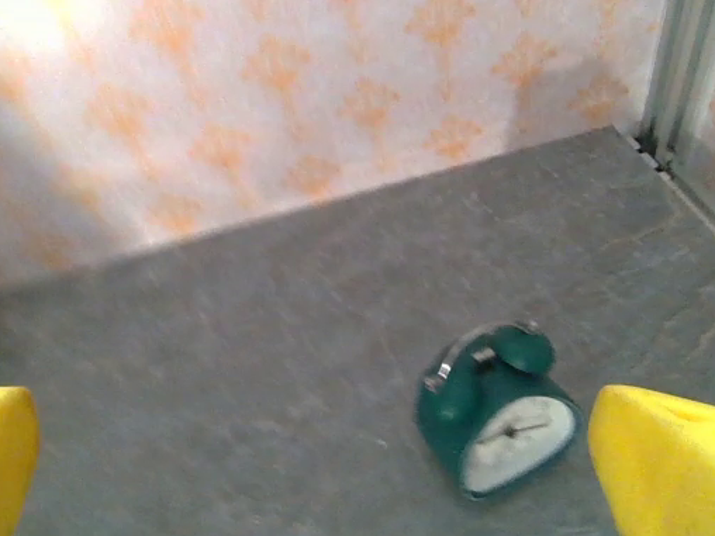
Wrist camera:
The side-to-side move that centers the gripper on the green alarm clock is 9.9 centimeters to the right.
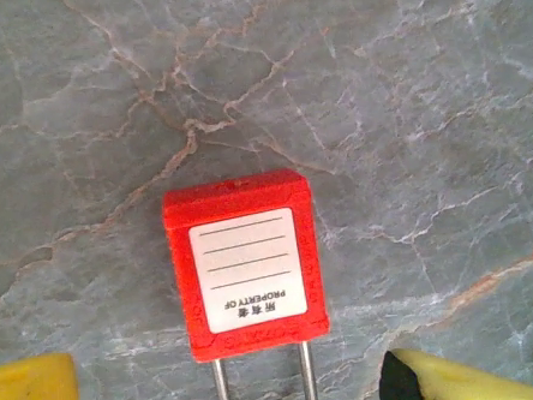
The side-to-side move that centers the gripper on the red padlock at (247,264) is 0.6 centimeters to the right.
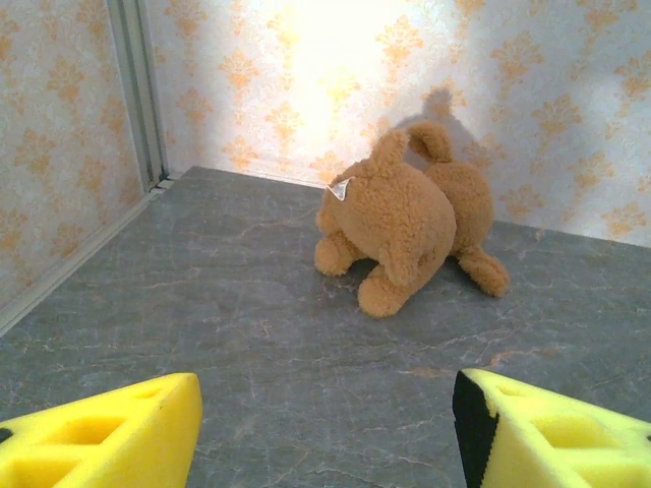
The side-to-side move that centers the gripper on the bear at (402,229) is 6.8 centimeters to the right.
